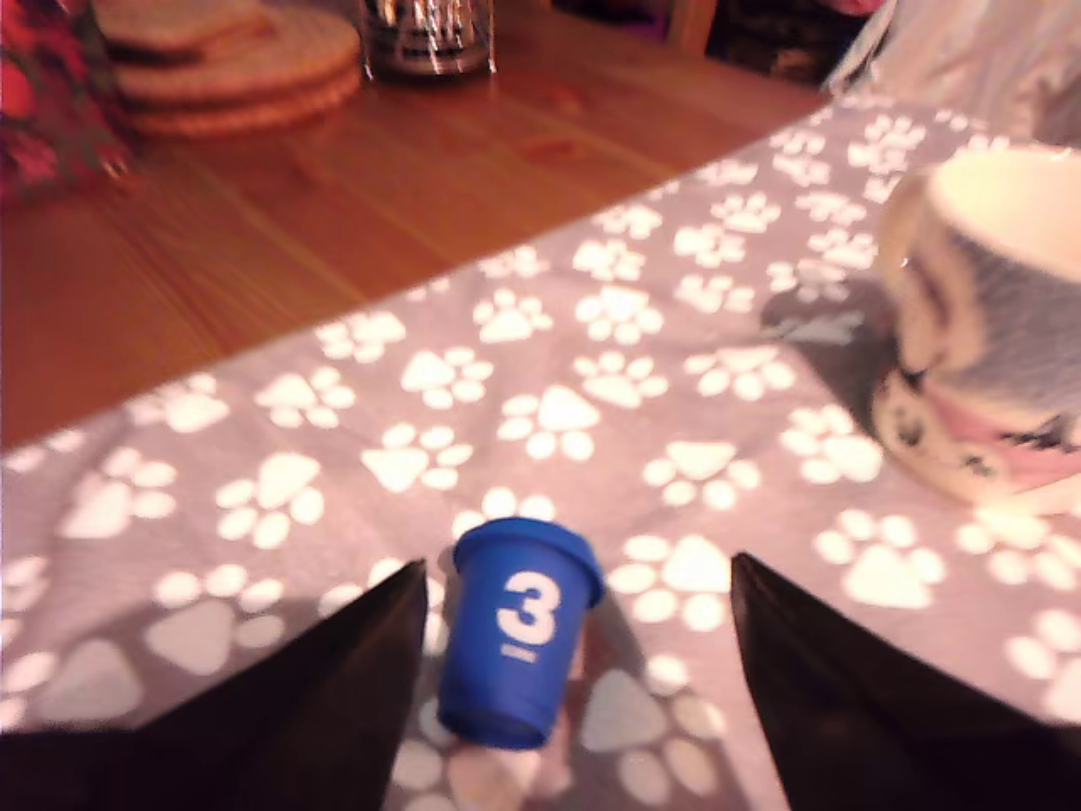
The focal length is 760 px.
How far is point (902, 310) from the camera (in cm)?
22.3
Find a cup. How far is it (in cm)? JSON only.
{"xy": [992, 330], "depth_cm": 19.2}
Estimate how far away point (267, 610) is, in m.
0.19
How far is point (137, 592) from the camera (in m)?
0.19
